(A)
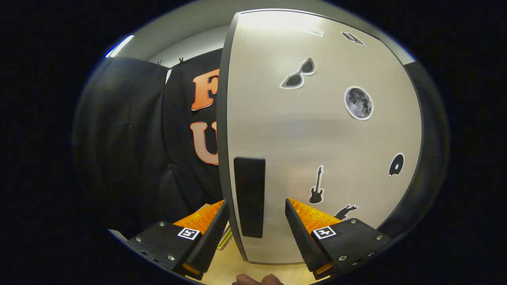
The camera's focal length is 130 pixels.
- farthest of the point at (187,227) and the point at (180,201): The point at (180,201)
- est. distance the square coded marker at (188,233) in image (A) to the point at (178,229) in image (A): 11 mm
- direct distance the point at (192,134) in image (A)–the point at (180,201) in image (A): 594 mm
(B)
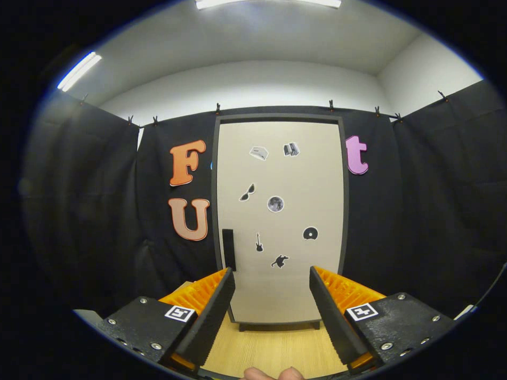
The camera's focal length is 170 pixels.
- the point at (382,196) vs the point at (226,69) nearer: The point at (382,196)
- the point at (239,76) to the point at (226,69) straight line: 217 mm
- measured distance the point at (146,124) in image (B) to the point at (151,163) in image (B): 499 mm
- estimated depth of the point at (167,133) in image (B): 1134 mm
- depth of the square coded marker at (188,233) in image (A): 62 mm
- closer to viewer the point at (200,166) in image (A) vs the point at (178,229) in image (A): The point at (178,229) in image (A)
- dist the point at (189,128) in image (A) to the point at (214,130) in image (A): 210 mm
